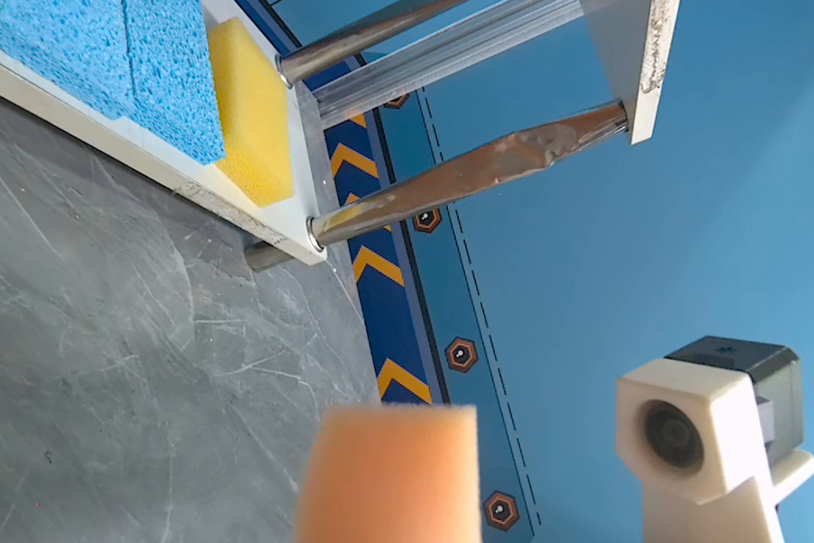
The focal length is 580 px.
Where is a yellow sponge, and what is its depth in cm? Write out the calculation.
Position in the image: (249, 82)
Opposite edges: (244, 26), (258, 206)
Apparent span = √((258 − 244)² + (206 − 26)²) = 181 px
Actual span ≈ 12.3 cm
Depth = focal length × actual span / apparent span = 580 × 12.3 / 181 = 39.4 cm
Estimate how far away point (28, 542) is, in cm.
25.9
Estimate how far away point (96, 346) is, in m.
0.326
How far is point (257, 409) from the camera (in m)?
0.466
